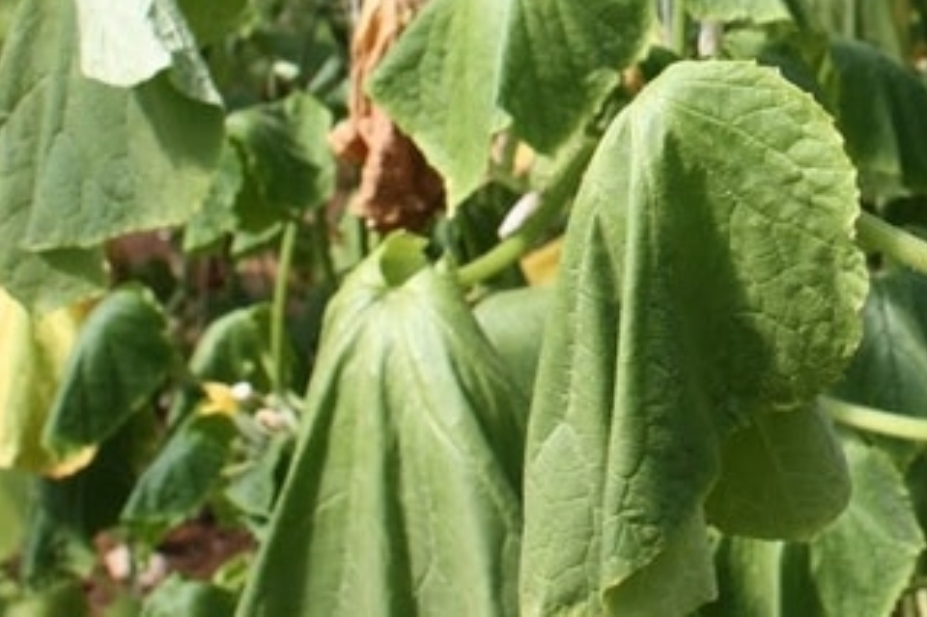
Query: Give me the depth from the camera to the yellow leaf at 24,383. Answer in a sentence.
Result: The yellow leaf at 24,383 sits about 174 centimeters away.
